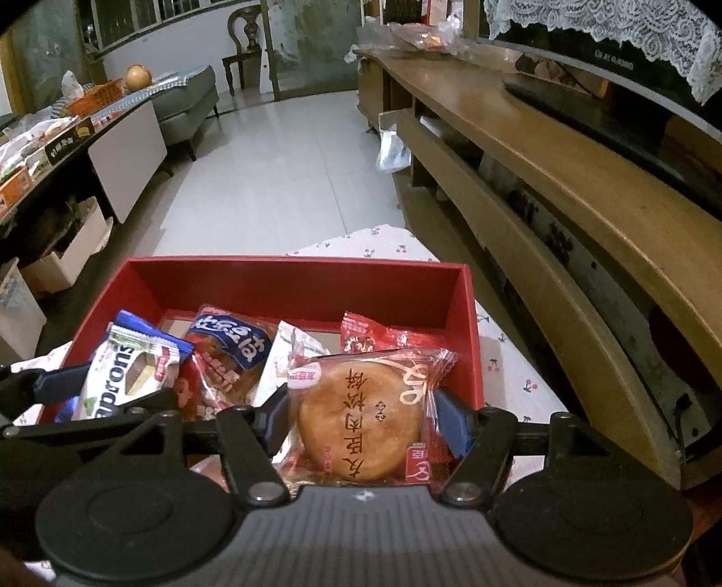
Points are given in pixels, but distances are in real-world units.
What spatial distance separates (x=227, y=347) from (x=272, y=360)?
1.34 inches

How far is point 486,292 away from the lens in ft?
1.564

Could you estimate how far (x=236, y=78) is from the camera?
237.2 cm

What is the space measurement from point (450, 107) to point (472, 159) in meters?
0.083

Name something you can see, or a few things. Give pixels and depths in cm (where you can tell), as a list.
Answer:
- wafer packet (127,375): 15.1 cm
- clear-wrapped round pastry (361,420)
- red packet (375,337): 21.9 cm
- long wooden TV bench (564,181): 19.5 cm

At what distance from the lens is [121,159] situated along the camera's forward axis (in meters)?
0.748

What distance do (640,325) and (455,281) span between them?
0.156 m

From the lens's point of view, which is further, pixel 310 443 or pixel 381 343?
pixel 381 343

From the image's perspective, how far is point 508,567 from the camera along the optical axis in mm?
36

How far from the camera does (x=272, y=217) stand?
889 millimetres

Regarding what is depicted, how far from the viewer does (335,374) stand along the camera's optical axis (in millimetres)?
124

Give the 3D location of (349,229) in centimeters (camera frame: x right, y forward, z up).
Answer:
(-3.7, 82.5, 22.0)

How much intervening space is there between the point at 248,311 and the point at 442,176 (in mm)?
327

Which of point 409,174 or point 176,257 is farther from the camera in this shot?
point 409,174

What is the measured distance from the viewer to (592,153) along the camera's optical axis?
244 mm

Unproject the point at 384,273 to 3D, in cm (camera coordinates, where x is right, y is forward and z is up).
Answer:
(1.3, 21.9, 2.9)

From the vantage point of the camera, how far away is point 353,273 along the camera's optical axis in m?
0.222

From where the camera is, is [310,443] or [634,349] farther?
[634,349]
